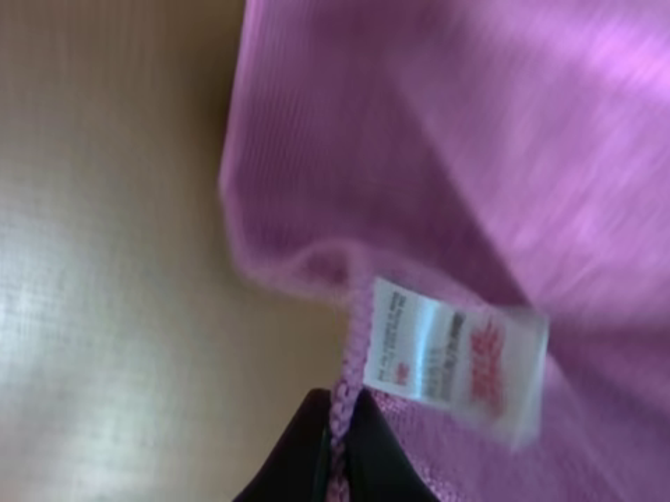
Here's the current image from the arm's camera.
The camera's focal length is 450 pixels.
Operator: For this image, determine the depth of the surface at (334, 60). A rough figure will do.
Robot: 15 centimeters
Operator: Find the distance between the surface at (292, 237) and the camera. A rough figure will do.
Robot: 16 centimeters
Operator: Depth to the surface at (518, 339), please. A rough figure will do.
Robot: 17 centimeters
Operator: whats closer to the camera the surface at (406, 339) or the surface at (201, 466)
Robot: the surface at (406, 339)
